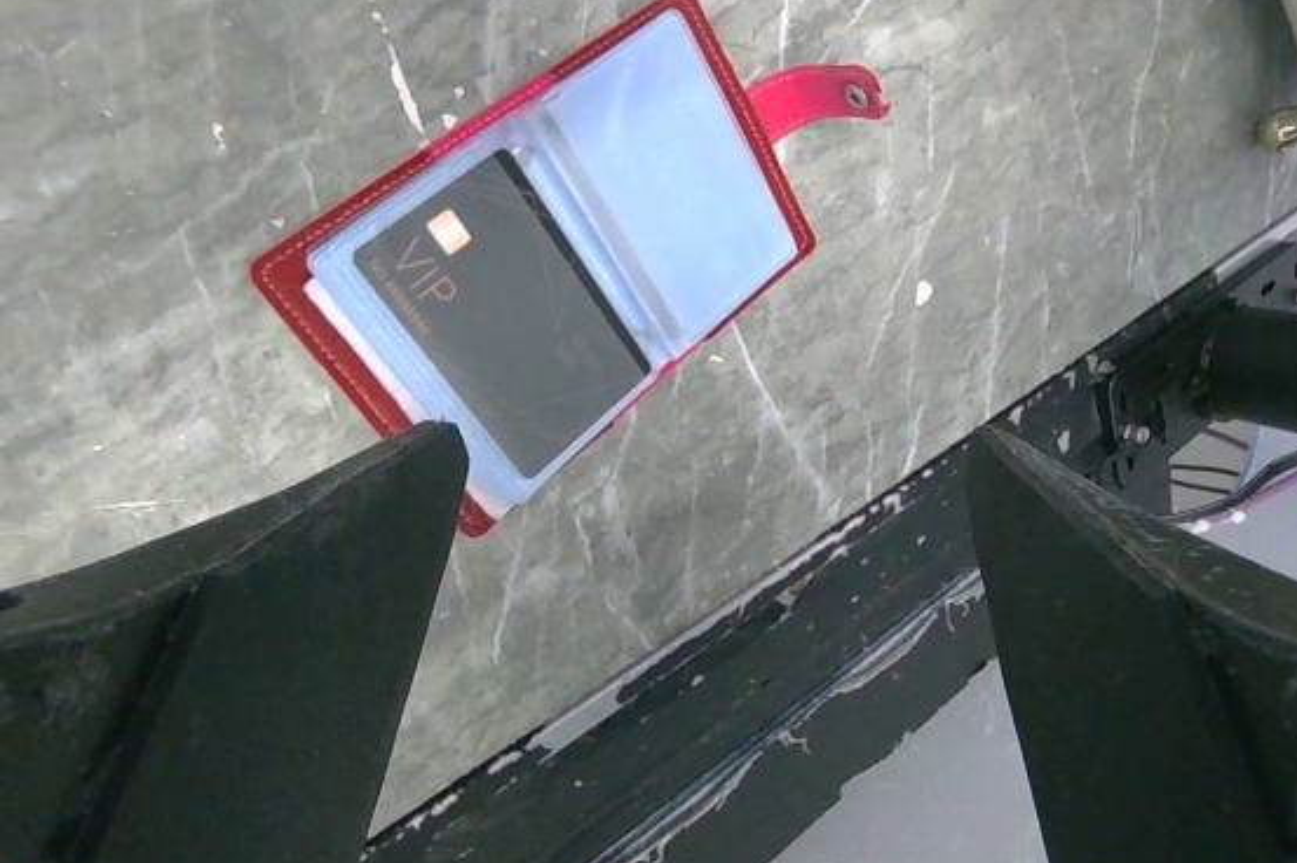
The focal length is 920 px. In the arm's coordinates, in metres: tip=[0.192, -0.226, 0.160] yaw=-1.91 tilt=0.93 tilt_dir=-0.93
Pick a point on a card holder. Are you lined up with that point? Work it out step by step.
Card holder: pixel (528, 273)
Where the gripper would land if it went straight down: (466, 342)
Gap right in the image ≈ 0.020 m
Gap up in the image ≈ 0.019 m
Image right, in the arm's axes = (cos(yaw), sin(yaw)) = (cos(-1.91), sin(-1.91)) = (-0.333, -0.943)
Image up, in the arm's axes = (-sin(yaw), cos(yaw)) = (0.943, -0.333)
Move = gap right * image right + gap up * image up = 0.020 * (-0.333, -0.943) + 0.019 * (0.943, -0.333) = (0.011, -0.025) m
Target = tip + move = (0.192, -0.226) + (0.011, -0.025) = (0.203, -0.251) m
Distance to move = sqrt(0.011^2 + (-0.025)^2) = 0.027 m
Lined up (within 0.02 m)? 0.027 >= 0.02, so no
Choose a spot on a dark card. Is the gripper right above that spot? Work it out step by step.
Dark card: pixel (477, 268)
Where the gripper would land if it went straight down: (466, 342)
Gap right in the image ≈ 0.004 m
Gap up in the image ≈ 0.021 m
Image right, in the arm's axes = (cos(yaw), sin(yaw)) = (cos(-1.91), sin(-1.91)) = (-0.333, -0.943)
Image up, in the arm's axes = (-sin(yaw), cos(yaw)) = (0.943, -0.333)
Move = gap right * image right + gap up * image up = 0.004 * (-0.333, -0.943) + 0.021 * (0.943, -0.333) = (0.018, -0.011) m
Target = tip + move = (0.192, -0.226) + (0.018, -0.011) = (0.210, -0.237) m
Distance to move = sqrt(0.018^2 + (-0.011)^2) = 0.021 m
Lined up (within 0.02 m)? 0.021 >= 0.02, so no
